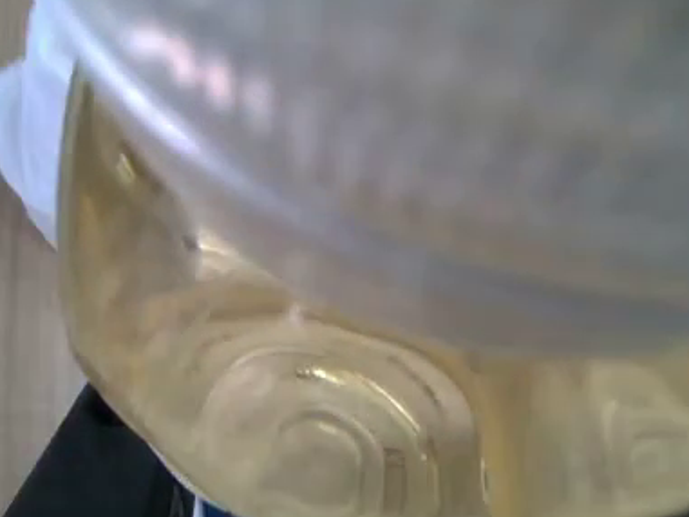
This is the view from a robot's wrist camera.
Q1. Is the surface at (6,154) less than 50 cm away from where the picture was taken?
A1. Yep.

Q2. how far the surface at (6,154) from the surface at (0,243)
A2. 4.7 cm.

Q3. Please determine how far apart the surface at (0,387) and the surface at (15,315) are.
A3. 3.8 cm.

